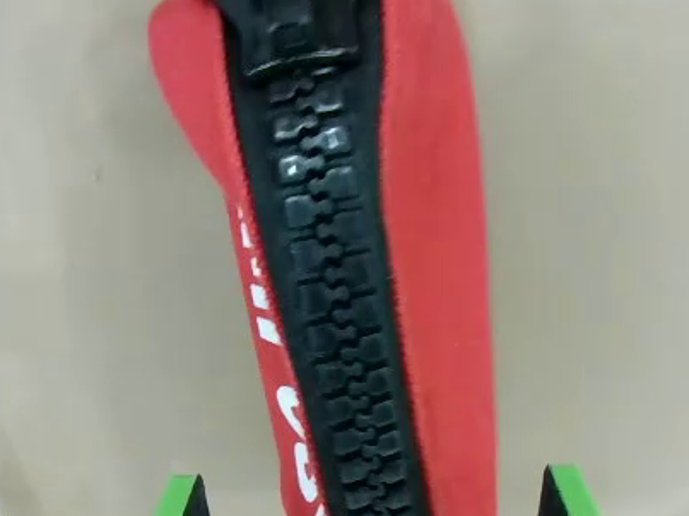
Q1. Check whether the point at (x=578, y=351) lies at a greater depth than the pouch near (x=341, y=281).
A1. yes

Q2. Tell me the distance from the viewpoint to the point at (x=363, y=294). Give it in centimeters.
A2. Looks like 11.5 centimeters.

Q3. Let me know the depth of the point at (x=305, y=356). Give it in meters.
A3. 0.118 meters, roughly.

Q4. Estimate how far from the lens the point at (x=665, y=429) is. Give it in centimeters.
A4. It's about 24.0 centimeters away.

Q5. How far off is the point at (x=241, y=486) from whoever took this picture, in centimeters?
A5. About 26.0 centimeters.

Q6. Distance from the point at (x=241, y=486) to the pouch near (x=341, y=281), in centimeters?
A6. Approximately 18.1 centimeters.

